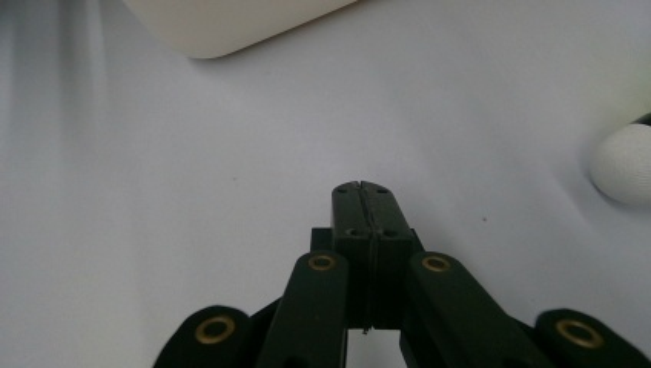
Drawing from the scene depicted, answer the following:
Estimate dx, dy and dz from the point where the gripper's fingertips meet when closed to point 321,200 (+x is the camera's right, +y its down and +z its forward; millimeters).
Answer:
(-10, 0, 28)

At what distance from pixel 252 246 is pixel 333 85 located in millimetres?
85

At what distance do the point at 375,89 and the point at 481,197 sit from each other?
0.067m

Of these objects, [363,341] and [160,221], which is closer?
[363,341]

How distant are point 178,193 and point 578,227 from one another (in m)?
0.163

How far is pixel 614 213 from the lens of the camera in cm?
11.8

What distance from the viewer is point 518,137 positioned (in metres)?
0.136

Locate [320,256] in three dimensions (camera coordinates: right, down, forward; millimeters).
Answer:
(-1, 16, 72)

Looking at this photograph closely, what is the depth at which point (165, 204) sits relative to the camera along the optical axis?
0.153 m

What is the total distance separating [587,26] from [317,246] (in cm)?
16.2

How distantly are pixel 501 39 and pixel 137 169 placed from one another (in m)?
0.185

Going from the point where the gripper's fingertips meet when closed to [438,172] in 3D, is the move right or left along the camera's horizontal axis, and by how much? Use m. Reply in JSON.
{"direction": "right", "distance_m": 0.037}

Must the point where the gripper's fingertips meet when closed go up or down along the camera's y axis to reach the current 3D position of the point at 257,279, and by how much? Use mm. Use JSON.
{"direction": "down", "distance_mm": 32}

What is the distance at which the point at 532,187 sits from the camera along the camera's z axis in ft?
0.416

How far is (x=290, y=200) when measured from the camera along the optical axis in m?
0.143

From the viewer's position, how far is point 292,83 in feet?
0.546

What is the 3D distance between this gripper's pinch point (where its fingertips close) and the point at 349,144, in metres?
0.043

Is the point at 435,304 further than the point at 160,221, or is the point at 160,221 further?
the point at 160,221

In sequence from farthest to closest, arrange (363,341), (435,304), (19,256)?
(19,256)
(363,341)
(435,304)

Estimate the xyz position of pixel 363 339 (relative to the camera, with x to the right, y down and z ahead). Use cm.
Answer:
(1.2, 4.7, 10.0)

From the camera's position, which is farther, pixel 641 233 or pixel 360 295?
pixel 641 233

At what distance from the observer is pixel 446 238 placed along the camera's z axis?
125 mm

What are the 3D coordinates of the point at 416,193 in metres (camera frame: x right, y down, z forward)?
(0.037, 0.004, 0.134)

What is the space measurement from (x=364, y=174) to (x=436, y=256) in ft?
0.238

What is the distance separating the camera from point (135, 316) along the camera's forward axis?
5.34 inches

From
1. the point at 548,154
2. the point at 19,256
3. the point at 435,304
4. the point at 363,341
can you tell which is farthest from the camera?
the point at 19,256

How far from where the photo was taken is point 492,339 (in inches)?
1.95
